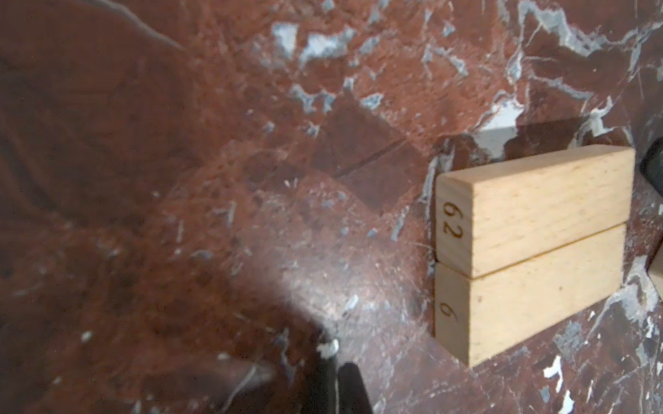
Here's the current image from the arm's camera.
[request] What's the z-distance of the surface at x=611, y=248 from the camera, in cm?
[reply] Roughly 12.7 centimetres from the viewpoint.
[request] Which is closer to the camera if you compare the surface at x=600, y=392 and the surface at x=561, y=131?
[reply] The surface at x=561, y=131, by the look of it.
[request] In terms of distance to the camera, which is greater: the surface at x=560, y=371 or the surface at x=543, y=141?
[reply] Probably the surface at x=560, y=371.
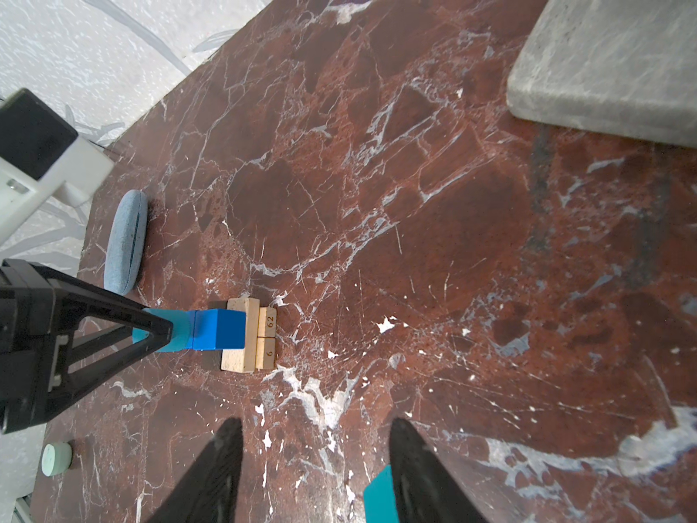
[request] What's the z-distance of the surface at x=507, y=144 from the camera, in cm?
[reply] Roughly 20.4 centimetres from the viewpoint.
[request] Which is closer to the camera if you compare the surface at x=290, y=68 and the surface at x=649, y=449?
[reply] The surface at x=649, y=449, by the look of it.
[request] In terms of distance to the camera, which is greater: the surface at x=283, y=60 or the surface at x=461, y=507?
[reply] Probably the surface at x=283, y=60.
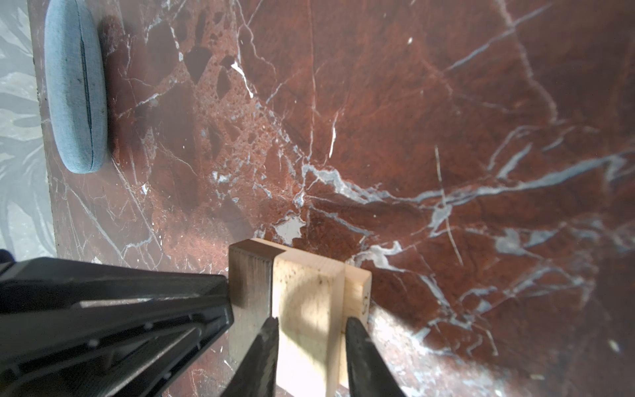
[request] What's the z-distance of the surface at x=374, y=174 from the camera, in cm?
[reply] Roughly 10.2 centimetres from the viewpoint.
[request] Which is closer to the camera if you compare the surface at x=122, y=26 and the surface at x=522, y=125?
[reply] The surface at x=522, y=125, by the look of it.
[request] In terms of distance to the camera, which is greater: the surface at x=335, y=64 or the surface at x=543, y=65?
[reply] Probably the surface at x=335, y=64.
